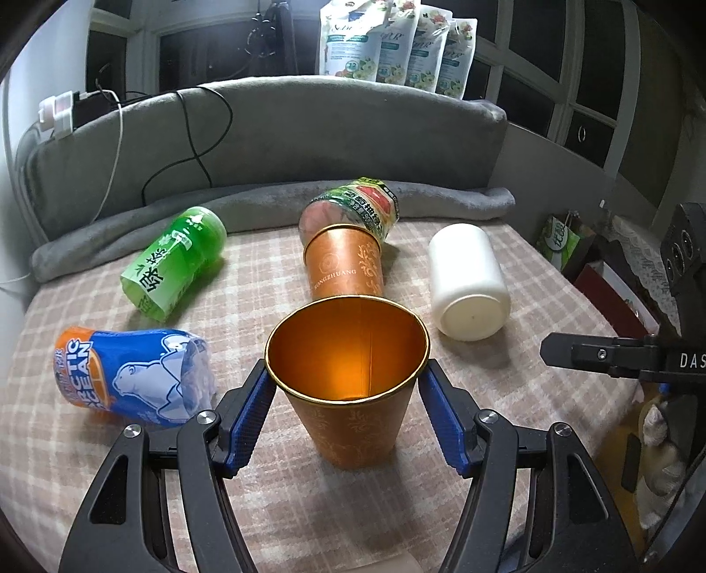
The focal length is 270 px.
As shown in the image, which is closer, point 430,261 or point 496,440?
point 496,440

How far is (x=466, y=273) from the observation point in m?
0.202

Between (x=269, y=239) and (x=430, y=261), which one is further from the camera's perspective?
(x=269, y=239)

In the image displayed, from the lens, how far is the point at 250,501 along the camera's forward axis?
0.122 m

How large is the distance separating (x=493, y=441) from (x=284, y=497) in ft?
0.434

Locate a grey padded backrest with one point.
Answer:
(309, 132)

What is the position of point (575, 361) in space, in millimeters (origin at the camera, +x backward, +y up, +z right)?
(-101, -36, 119)

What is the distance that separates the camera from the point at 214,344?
0.683 feet

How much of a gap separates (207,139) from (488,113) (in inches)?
17.52

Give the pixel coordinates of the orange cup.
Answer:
[353, 397]

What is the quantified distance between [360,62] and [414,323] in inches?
17.98

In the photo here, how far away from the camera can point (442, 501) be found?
129mm

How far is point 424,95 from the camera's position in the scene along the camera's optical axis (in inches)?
12.29

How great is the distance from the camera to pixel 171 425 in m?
0.127

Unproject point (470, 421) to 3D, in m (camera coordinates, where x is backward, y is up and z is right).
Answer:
(-0.072, -0.040, 0.038)

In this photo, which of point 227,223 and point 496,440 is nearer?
point 496,440

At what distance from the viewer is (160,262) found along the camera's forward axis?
19.6cm

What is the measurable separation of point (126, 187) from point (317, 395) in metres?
0.373

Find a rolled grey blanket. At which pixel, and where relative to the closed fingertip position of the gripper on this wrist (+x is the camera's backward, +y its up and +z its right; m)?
[265, 203], offset (-0.188, 0.148, -0.104)

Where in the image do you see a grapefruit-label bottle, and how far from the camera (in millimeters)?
[362, 210], 234 millimeters

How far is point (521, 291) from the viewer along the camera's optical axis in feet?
0.973

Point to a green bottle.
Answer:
[177,260]

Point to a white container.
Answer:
[468, 282]
